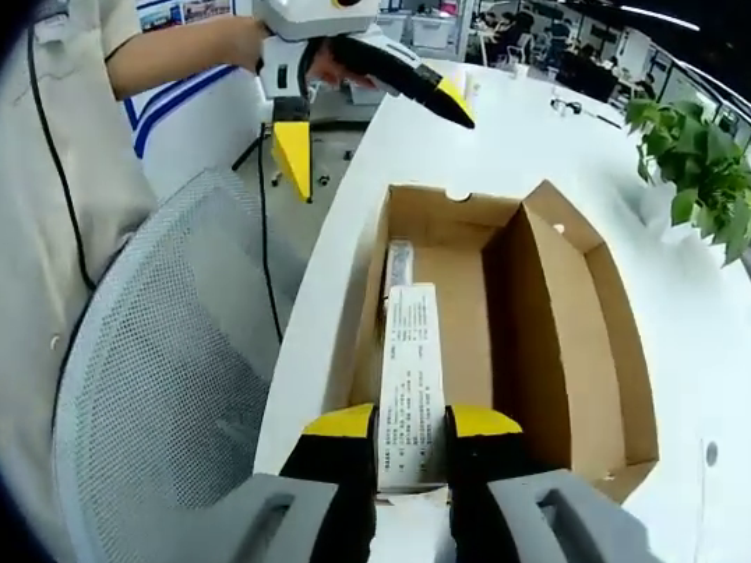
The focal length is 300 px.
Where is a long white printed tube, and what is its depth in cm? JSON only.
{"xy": [411, 379], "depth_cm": 12.5}
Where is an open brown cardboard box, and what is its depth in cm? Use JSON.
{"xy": [577, 351], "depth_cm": 22.1}
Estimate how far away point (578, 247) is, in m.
0.36
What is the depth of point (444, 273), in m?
0.35
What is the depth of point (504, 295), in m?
0.32
